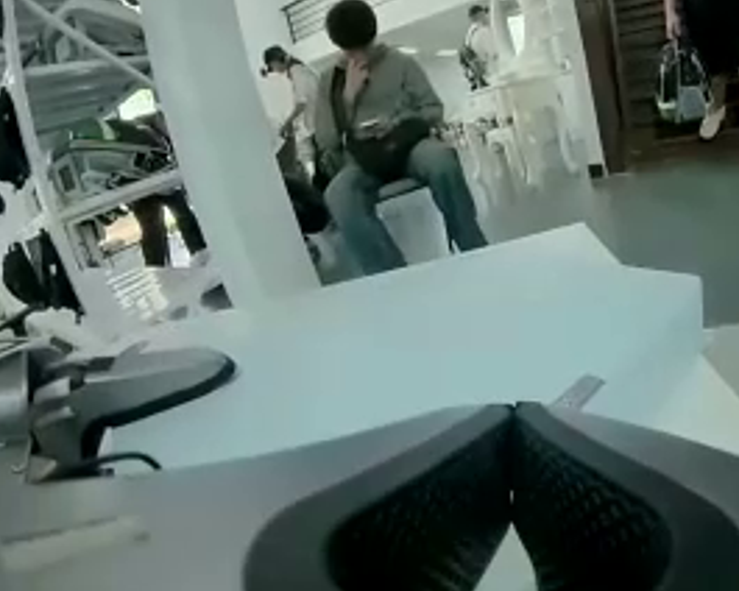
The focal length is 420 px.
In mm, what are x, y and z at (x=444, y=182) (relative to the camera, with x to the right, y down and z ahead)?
(237, -371, 1354)

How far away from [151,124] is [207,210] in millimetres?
431

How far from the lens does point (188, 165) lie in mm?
1382

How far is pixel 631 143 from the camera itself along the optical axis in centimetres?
224.7

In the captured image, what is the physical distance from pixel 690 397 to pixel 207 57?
150.2 cm

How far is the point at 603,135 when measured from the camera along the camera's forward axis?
214.8 cm

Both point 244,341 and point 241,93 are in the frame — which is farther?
point 241,93

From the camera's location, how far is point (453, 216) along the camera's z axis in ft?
4.527

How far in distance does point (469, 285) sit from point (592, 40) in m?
2.383

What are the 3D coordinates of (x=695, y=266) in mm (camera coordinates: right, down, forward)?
(1046, -56, 1102)

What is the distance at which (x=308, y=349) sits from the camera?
47.8 centimetres

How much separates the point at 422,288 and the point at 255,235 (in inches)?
40.22

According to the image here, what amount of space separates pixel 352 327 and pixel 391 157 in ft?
3.874

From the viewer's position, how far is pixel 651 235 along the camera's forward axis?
1.411 metres

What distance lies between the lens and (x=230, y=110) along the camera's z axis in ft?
4.353

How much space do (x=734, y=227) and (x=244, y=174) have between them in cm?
177.0

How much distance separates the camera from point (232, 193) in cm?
136.4

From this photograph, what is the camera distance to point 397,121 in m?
1.583

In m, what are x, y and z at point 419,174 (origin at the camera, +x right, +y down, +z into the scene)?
(0.163, -0.424, 1.452)
